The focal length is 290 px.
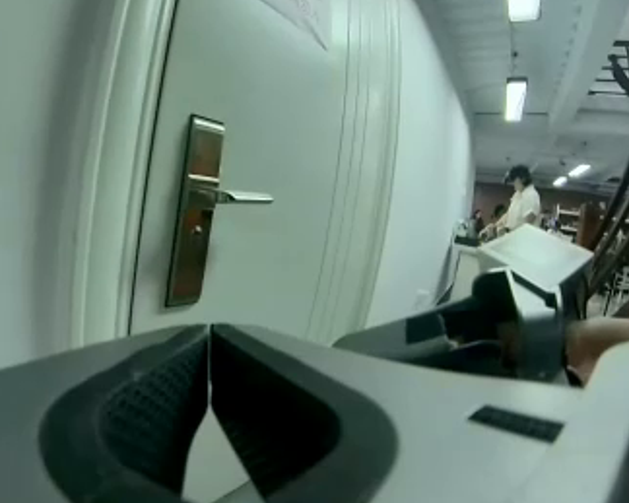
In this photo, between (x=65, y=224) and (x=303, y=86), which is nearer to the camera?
(x=65, y=224)

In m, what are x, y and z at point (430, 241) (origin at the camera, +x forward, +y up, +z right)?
(2.321, 0.054, 0.870)

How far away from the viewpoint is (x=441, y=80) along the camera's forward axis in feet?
6.515

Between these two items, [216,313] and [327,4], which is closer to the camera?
[216,313]

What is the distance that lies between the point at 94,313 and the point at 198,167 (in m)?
0.279

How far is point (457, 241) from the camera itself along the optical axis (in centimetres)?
338.2

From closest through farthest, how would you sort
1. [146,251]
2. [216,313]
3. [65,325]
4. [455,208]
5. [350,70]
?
1. [65,325]
2. [146,251]
3. [216,313]
4. [350,70]
5. [455,208]

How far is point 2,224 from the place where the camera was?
215 mm

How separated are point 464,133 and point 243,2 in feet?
11.447

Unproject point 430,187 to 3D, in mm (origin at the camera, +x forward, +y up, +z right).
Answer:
(2010, 399, 784)

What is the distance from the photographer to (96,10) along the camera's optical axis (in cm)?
22.2

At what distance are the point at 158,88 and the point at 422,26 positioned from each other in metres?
1.825

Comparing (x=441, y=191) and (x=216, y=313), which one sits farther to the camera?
(x=441, y=191)

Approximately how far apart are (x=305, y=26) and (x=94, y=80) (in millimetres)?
544

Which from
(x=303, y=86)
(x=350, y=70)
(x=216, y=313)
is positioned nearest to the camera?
(x=216, y=313)

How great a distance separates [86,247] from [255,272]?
37.5 cm

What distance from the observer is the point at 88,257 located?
306 millimetres

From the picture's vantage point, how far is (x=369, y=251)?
3.876ft

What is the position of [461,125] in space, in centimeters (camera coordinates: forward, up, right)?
(298.0, 122.5, 161.0)

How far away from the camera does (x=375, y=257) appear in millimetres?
1209

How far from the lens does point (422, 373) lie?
0.289 ft

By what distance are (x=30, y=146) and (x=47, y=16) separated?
0.568 ft

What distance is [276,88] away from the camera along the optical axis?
1.814 feet
